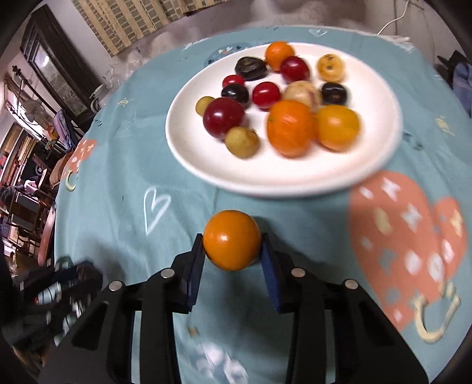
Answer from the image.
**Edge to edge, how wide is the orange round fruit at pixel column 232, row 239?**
about 0.04 m

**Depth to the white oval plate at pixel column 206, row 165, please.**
about 0.15 m

